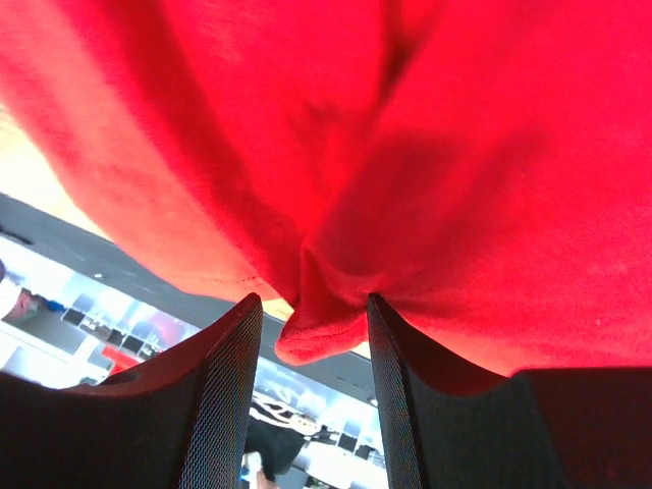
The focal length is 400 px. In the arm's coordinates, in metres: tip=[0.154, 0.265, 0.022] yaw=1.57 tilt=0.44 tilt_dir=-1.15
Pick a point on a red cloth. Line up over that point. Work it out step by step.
Red cloth: at (442, 157)
Spot straight below the gripper: (313, 297)
Offset right in the picture ≈ 0.028 m
Offset up in the picture ≈ 0.066 m
Picture right, in the arm's axes = (cos(yaw), sin(yaw)) = (cos(1.57), sin(1.57)) = (0.001, 1.000)
Picture up, in the arm's axes = (-sin(yaw), cos(yaw)) = (-1.000, 0.001)
Move = offset right × picture right + offset up × picture up = 0.028 × (0.001, 1.000) + 0.066 × (-1.000, 0.001) = (-0.066, 0.028) m
Target = tip + move = (0.154, 0.265) + (-0.066, 0.028) = (0.088, 0.293) m
Distance to move = √((-0.066)² + 0.028²) = 0.072 m
Already lined up (within 0.02 m)? 0.072 ≥ 0.02, so no
